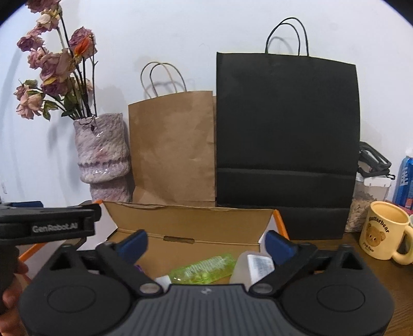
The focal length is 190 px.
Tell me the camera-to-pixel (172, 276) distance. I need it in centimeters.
21.6 cm.

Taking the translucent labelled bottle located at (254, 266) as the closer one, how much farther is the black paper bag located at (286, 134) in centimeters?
9.9 cm.

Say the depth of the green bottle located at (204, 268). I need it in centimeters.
22.7 cm.

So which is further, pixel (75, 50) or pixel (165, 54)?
Pixel (165, 54).

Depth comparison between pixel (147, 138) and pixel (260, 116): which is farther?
Pixel (147, 138).

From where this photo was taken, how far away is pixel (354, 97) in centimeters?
22.0 cm.

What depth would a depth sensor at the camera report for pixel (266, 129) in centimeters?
28.1 cm.

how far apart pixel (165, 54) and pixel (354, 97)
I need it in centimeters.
40.3 cm.

